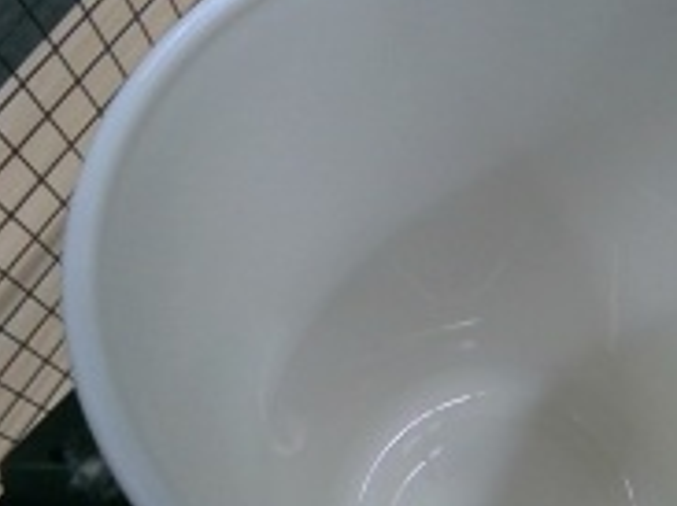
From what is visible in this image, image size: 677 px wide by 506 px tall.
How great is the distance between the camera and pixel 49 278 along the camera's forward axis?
0.340 metres

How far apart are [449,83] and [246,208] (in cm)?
2.3

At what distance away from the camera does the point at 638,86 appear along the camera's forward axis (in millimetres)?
73

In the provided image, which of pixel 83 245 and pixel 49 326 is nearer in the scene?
pixel 83 245

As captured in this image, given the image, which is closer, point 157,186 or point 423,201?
point 157,186

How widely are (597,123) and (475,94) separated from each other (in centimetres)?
1.3

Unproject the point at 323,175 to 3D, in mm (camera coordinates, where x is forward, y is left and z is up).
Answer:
(79, 1, 7)

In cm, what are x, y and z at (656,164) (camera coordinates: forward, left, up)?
(7.8, -3.2, 0.9)

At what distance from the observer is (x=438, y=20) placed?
0.235 feet

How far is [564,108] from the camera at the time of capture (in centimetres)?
7.8

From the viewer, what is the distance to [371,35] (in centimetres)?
7.1

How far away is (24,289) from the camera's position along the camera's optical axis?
33.5 cm

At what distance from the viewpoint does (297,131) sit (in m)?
0.074

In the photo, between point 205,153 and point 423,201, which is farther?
point 423,201

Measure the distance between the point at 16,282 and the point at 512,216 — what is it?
282 millimetres

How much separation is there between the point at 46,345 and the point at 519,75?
286 millimetres

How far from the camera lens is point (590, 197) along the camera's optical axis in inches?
3.38
